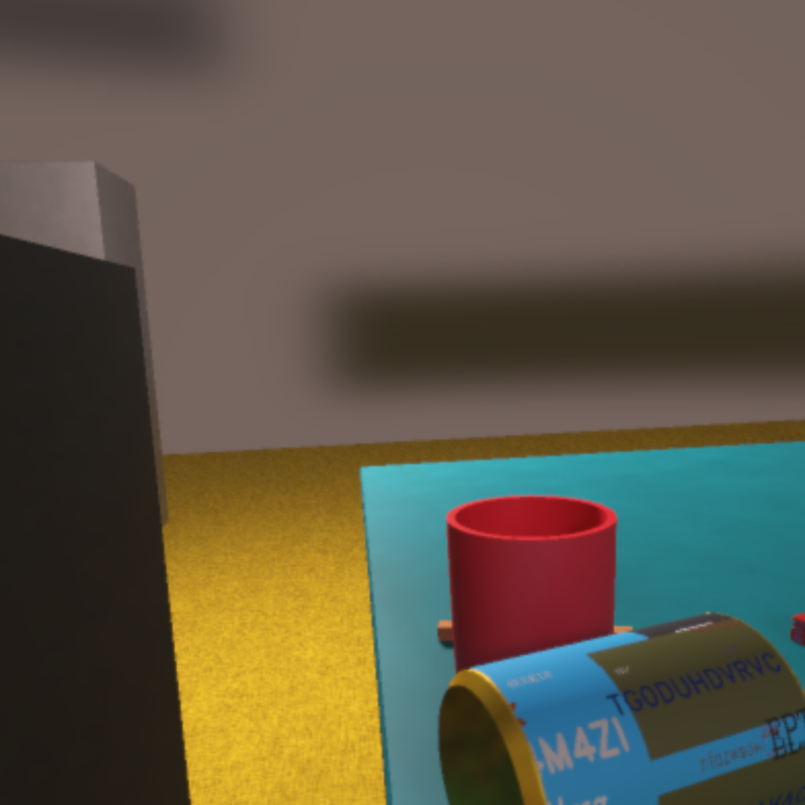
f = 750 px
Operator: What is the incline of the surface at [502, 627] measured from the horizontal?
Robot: 88 degrees
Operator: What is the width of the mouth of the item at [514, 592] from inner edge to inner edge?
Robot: 7.5 centimetres
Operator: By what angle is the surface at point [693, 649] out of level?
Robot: 15 degrees
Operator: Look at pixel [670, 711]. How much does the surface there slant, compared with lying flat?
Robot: 44 degrees
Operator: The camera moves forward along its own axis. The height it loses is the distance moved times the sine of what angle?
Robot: 6 degrees
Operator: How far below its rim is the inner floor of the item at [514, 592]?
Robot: 8.3 centimetres
